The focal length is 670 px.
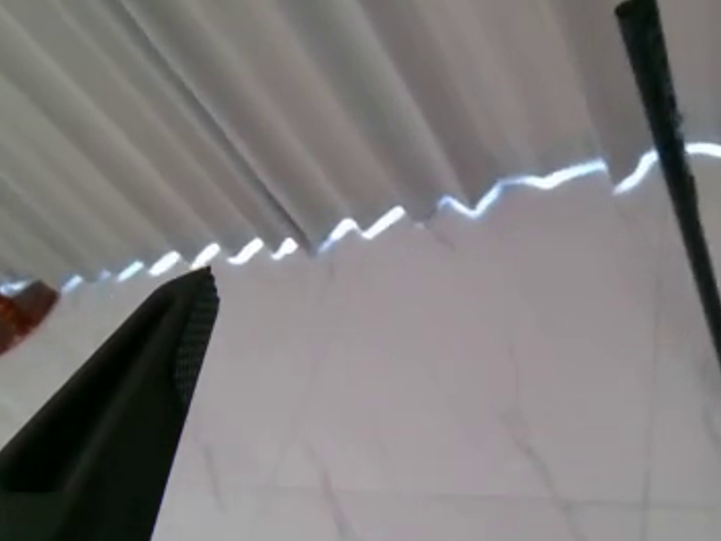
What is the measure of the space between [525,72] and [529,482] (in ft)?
2.885

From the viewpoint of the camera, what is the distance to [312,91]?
1618 millimetres

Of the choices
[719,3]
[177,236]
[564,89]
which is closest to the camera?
[719,3]

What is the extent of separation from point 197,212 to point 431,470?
1183 millimetres

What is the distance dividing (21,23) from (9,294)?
1.299 meters

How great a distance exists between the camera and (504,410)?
125.2 centimetres

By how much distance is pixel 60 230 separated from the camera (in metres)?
2.382

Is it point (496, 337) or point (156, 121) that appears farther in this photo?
point (156, 121)

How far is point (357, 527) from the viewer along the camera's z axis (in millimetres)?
1233

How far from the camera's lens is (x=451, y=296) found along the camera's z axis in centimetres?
154.5

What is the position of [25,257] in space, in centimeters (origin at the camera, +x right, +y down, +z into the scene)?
(-122.7, -4.5, 256.6)

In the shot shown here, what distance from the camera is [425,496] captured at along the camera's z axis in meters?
1.207

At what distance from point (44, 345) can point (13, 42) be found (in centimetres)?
101.6

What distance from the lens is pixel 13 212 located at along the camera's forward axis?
2.372 meters

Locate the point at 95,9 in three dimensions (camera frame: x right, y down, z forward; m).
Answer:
(-0.604, -0.600, 1.614)

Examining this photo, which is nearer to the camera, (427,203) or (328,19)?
(328,19)

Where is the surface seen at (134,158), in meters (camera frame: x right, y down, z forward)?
(-0.644, -0.319, 1.998)

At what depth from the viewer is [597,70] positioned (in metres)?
1.388

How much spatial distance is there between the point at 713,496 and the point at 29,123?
198.5cm

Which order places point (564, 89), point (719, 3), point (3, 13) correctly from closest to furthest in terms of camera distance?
point (719, 3) < point (564, 89) < point (3, 13)

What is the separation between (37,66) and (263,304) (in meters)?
0.856

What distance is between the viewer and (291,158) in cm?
179.8

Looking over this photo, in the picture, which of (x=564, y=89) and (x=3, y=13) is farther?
(x=3, y=13)
